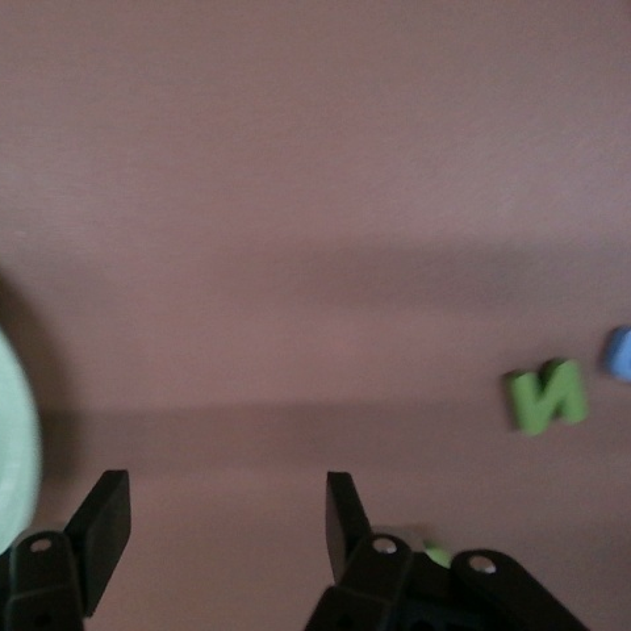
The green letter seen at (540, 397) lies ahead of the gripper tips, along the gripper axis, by 82 mm.
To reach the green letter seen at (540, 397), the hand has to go right.
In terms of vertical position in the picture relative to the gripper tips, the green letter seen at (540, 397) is further up.
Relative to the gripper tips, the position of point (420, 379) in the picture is higher.
